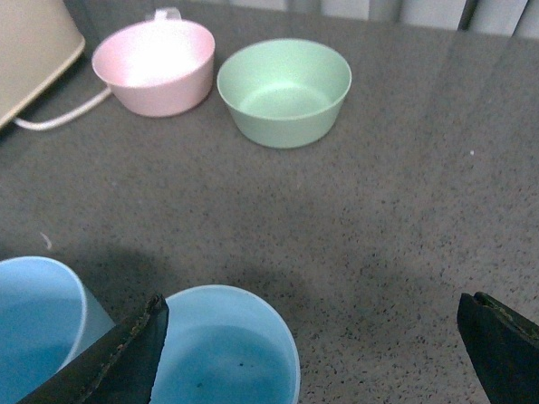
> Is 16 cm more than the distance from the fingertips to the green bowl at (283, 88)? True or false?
false
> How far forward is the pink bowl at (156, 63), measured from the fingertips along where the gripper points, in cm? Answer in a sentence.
The fingertips would come level with the pink bowl at (156, 63) after a forward move of 34.4 cm.
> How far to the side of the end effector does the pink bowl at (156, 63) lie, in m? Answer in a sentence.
Taken left-right from the claw, the pink bowl at (156, 63) is located 0.137 m left.
